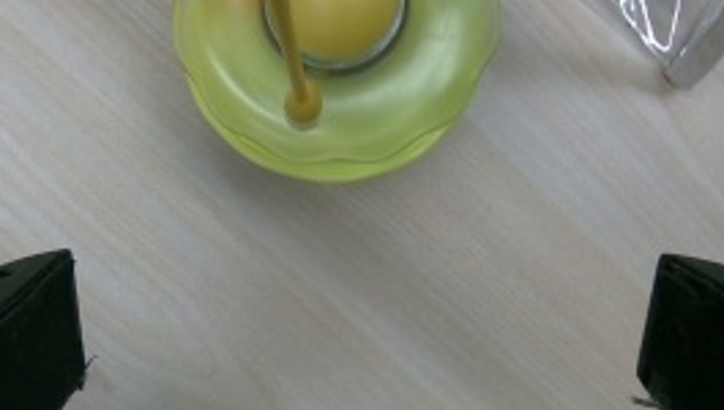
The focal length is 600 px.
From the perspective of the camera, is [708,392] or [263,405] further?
[263,405]

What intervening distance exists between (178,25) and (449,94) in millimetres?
73

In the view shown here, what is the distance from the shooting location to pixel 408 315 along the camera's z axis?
0.218m

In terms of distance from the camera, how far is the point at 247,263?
20.9 cm

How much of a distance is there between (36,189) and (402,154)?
0.129 m

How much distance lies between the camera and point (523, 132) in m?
0.220

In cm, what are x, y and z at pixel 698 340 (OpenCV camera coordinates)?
(4.5, 1.8, 8.3)

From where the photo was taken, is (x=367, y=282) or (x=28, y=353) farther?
(x=367, y=282)

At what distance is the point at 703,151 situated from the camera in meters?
0.230

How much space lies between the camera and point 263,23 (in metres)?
0.151

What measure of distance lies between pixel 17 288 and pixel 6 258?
149 millimetres

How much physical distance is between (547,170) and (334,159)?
0.314 feet

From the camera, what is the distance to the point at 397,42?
0.508ft

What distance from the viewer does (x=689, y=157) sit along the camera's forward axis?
0.230 metres

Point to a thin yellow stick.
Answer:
(280, 9)

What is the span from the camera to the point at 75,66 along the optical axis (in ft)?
0.645

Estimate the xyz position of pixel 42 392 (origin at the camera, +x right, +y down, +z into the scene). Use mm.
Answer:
(-43, 25, 75)

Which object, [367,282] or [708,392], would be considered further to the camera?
[367,282]
